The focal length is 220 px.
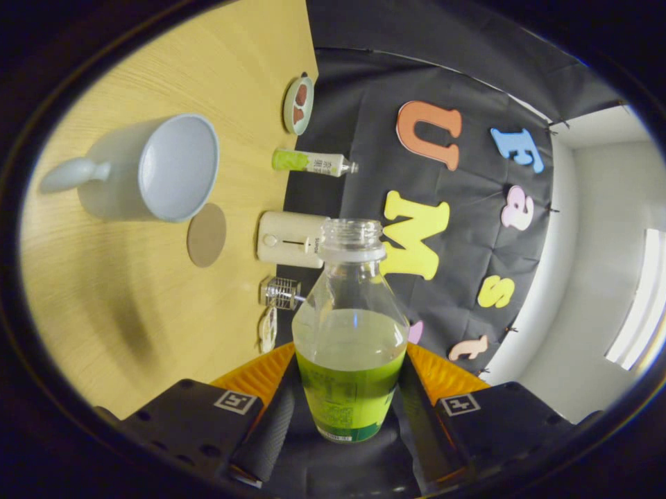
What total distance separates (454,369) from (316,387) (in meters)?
0.071

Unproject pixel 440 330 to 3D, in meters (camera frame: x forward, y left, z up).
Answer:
(0.901, -0.501, -0.439)

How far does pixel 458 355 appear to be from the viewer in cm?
93.5

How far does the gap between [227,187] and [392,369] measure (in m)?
0.418

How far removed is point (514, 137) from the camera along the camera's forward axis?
65.7cm

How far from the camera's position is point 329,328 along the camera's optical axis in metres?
0.090

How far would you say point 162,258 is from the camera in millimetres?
219

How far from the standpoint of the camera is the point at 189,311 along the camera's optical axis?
284mm

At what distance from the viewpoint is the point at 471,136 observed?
0.675 m

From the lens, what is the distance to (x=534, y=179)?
720 mm

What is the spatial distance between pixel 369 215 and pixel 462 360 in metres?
1.071

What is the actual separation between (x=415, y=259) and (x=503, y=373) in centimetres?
142.2

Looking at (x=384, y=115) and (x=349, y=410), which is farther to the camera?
(x=384, y=115)

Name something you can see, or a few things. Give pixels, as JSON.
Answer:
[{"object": "long bright light panel", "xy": [644, 296]}, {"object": "light wood-grain bench", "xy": [132, 305]}, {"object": "plain white room wall", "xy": [604, 228]}]

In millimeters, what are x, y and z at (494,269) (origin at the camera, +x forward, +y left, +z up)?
(835, -742, -102)

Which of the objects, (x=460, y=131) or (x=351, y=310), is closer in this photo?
(x=351, y=310)

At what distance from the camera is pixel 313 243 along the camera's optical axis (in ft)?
1.585
